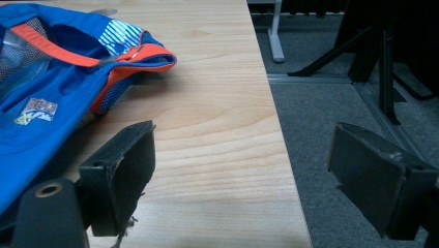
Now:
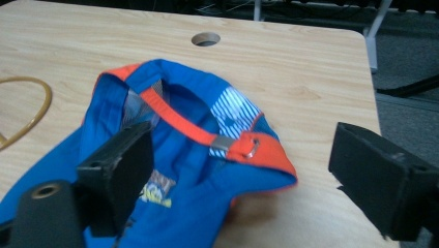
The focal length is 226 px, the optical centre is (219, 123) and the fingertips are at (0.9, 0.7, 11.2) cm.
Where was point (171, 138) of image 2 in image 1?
[61, 75]
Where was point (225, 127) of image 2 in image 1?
[115, 54]
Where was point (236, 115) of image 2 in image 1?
[123, 37]
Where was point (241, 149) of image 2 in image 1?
[126, 56]
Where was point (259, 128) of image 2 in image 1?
[145, 42]
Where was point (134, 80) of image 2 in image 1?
[2, 14]
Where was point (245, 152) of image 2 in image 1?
[129, 56]
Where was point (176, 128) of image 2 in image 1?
[63, 61]
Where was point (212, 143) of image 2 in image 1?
[101, 62]
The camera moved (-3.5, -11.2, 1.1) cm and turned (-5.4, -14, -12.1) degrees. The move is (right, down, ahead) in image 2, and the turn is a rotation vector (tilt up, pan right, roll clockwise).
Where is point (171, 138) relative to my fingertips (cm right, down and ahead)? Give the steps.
Same point in image 1: (61, 75)
Lens distortion: small
Corrected for the turn = (61, 75) rotated by (5.4, 14, 12.1) degrees = (143, 36)
Shift in y = 36 − 138 = -102 px
Pixels from centre = 36 − 123 = -87 px
Depth = (focal length × move down − pixels from centre × move ahead) / shift = (226 × (-11.2) − (-87) × 1.1) / (-102) = (-2531.2 − (-95.7)) / (-102) = -2435.5 / (-102) = 23.9 cm
Right of the camera = (x − centre x) × depth / focal length = (171 − 219) × 23.9 / 226 = -5.1 cm
Down from the camera = (y − centre y) × depth / focal length = (138 − 123) × 23.9 / 226 = 1.6 cm
From the fingertips = (right, down, depth) − fingertips = (-5.1, 1.6, 23.9) − (0.9, 0.7, 11.2) = (-6.0, 0.9, 12.7) cm
Between the fingers? no
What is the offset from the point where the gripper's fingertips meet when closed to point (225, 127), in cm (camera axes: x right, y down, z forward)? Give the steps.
Same point in image 1: (115, 54)
Lens distortion: small
Corrected for the turn = (115, 54) rotated by (5.4, 14, 12.1) degrees = (191, 22)
Shift in y = 22 − 127 = -105 px
Pixels from centre = 22 − 123 = -101 px
Depth = (focal length × move down − pixels from centre × move ahead) / shift = (226 × (-11.2) − (-101) × 1.1) / (-105) = (-2531.2 − (-111.1)) / (-105) = -2420.1 / (-105) = 23.0 cm
Right of the camera = (x − centre x) × depth / focal length = (225 − 219) × 23.0 / 226 = 0.6 cm
Down from the camera = (y − centre y) × depth / focal length = (127 − 123) × 23.0 / 226 = 0.4 cm
From the fingertips = (right, down, depth) − fingertips = (0.6, 0.4, 23.0) − (0.9, 0.7, 11.2) = (-0.3, -0.3, 11.8) cm
Between the fingers? no
